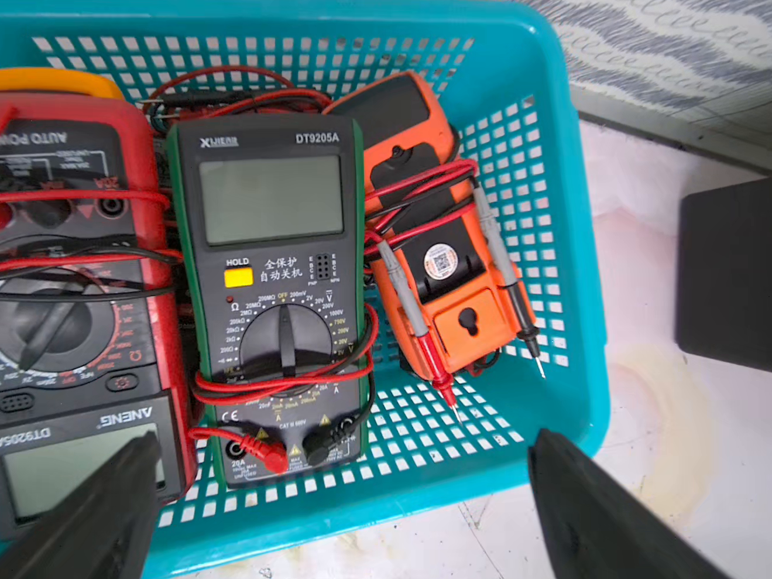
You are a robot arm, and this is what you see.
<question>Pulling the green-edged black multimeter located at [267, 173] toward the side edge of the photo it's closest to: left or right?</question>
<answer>left</answer>
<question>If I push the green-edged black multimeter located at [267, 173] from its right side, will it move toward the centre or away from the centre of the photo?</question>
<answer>away from the centre</answer>
